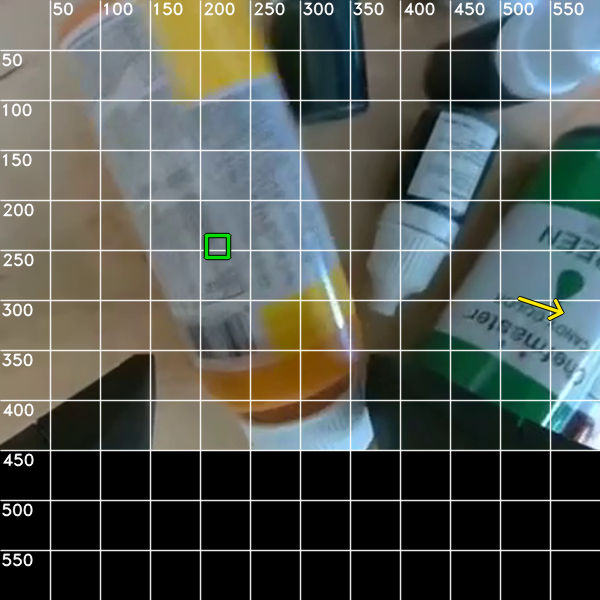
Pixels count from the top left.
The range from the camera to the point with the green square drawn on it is 92 mm.
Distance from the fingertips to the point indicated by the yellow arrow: 61 mm.
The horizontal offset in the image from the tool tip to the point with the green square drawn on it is 12 mm left.
